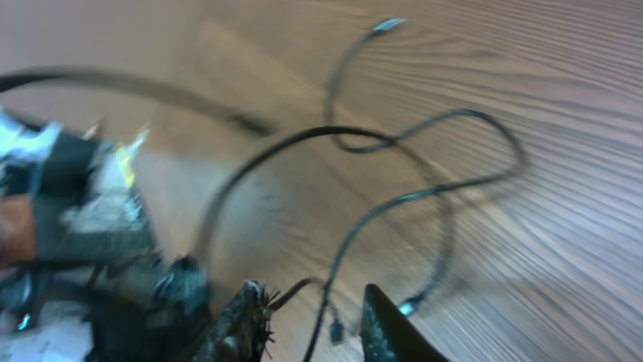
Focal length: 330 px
**Check whether pixel <156, 151> lies at a greater depth than pixel <422, 61>. True or false?**
true

**What's the depth to pixel <465, 23>, in inches?**
13.5

**Give the depth of pixel <510, 48> relative to the camera. In inches, please.**
12.2

**Guess how far pixel <421, 44> is from the lens. In inches, please.**
14.7

**Tell me how far into the scene pixel <53, 102> sits, measured from the camera. In inches, please.**
27.6

**Can you tell how far pixel <126, 66> is from the camera, in inches?**
29.4

**What distance is there between pixel <510, 48> and pixel <421, 44>, in inches?**
3.8

